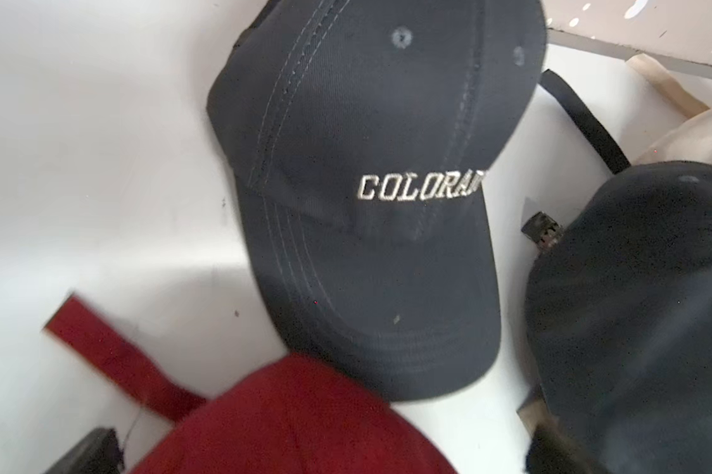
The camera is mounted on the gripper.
Side of the dark grey baseball cap seen at (370, 93) with respect to the end effector: left or right? Right.
Where is the dark grey baseball cap seen at (370, 93) vertically relative to where my hand is pointing, in the wrist camera image? Up 4.6 cm.
Is the gripper going to be short of the dark grey baseball cap seen at (370, 93) even after moving 5 cm in the direction it points? Return a boolean. True
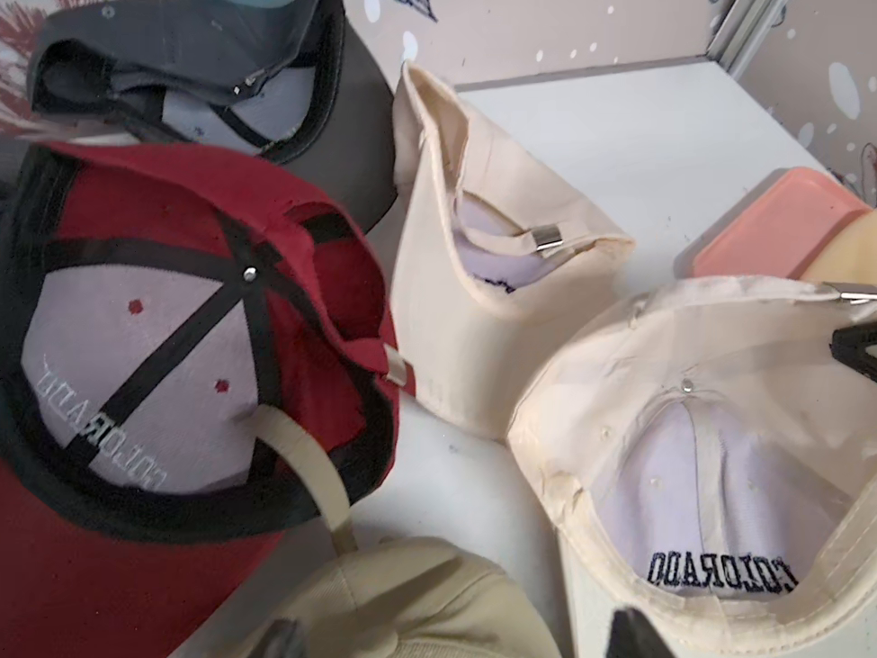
Side of the strap seen at (277, 431) with respect to the end effector: left or right? Left.
Is the gripper going to be short of the strap seen at (277, 431) even after moving 40 cm in the direction it points? Return a boolean. False
